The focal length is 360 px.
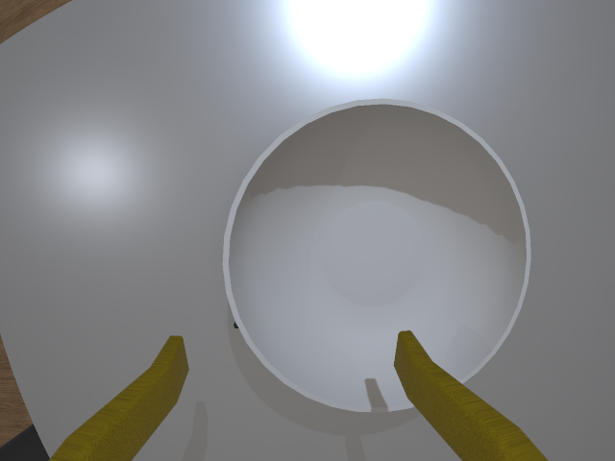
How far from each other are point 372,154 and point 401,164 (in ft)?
0.061

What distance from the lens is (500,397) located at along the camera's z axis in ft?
0.728

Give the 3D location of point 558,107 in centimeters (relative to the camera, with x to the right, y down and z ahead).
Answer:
(18.7, -9.1, 21.6)

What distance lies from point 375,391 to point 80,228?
22.2cm

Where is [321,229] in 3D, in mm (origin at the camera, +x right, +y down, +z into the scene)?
(8, -1, 217)

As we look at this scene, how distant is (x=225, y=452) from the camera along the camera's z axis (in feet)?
0.743

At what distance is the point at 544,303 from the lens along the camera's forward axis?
22.0 centimetres

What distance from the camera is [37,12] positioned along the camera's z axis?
3.215 ft

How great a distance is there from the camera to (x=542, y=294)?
0.720 ft

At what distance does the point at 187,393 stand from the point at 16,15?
1687mm

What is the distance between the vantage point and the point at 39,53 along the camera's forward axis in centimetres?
22.2

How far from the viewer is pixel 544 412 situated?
0.222m

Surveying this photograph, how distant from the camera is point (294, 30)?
0.715ft

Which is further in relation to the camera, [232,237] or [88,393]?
[88,393]

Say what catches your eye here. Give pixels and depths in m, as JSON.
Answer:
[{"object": "bowl", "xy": [375, 251], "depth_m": 0.217}]

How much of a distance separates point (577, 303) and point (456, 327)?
11.6 cm
